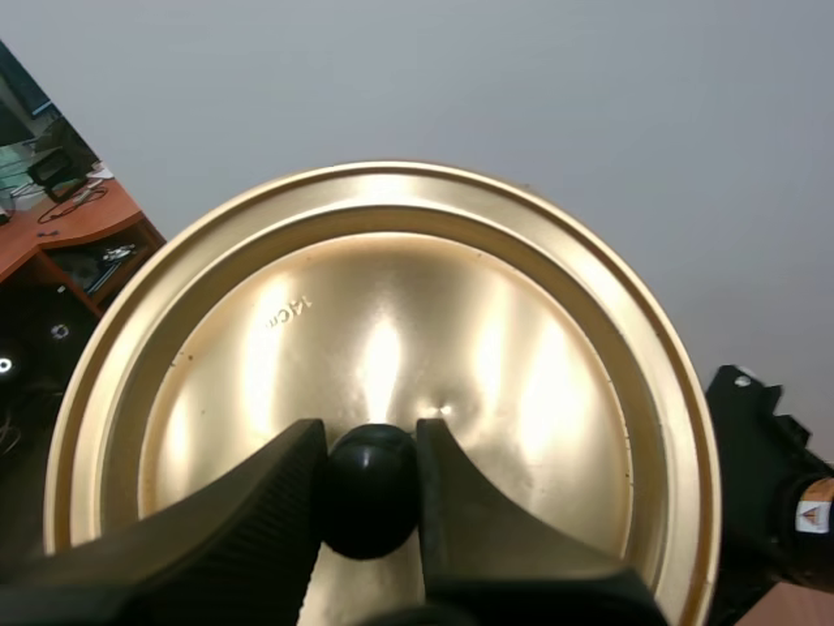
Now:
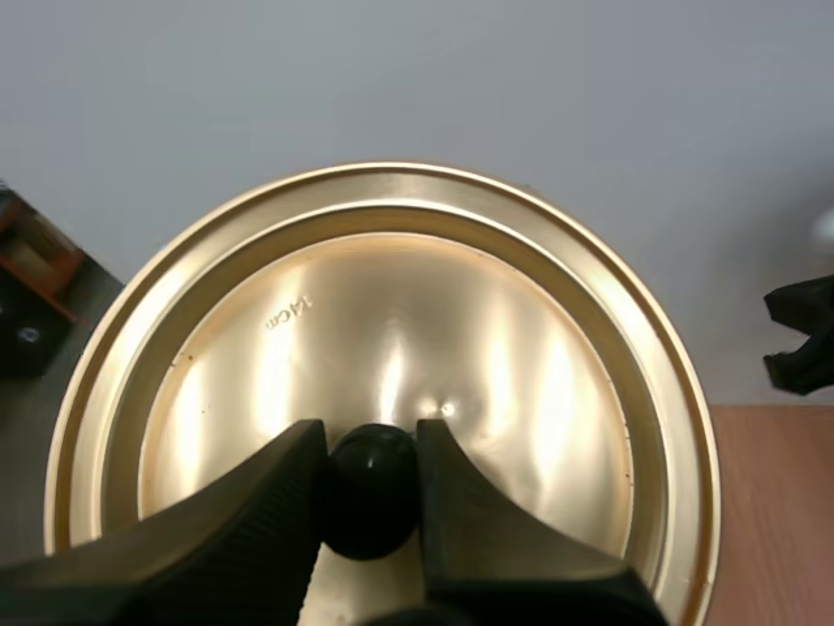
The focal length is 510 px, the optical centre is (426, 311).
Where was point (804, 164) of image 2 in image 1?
[803, 240]
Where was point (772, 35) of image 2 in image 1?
[755, 147]
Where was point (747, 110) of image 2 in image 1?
[747, 198]
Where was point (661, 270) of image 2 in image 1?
[695, 329]
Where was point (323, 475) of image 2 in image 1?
on the gripper
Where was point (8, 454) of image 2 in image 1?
hidden
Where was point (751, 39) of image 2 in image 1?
[740, 149]
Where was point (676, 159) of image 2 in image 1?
[696, 236]
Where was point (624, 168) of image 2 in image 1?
[654, 243]
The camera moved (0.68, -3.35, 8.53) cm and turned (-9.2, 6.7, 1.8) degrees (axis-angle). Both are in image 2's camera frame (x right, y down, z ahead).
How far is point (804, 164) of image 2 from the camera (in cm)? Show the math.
Same point in image 1: (803, 240)
Lens distortion: small
With the camera's turn undone = (803, 240) rotated by (9.2, -6.7, -1.8) degrees = (726, 152)
Shift in x = 726 - 804 = -78 px
Pixels from centre = 726 - 426 = 300 px
Depth = (focal length · move right - pixels from centre · move ahead) / shift = (510 · 0.68 - 300 · 8.53) / (-78) = (346.8 - 2559) / (-78) = -2212.2 / (-78) = 28.4 cm
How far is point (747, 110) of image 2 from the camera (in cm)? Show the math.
Same point in image 1: (747, 198)
Lens distortion: small
With the camera's turn undone = (747, 198) rotated by (9.2, -6.7, -1.8) degrees = (678, 109)
Shift in x = 678 - 747 = -69 px
Pixels from centre = 678 - 426 = 252 px
Depth = (focal length · move right - pixels from centre · move ahead) / shift = (510 · 0.68 - 252 · 8.53) / (-69) = (346.8 - 2149.56) / (-69) = -1802.76 / (-69) = 26.1 cm
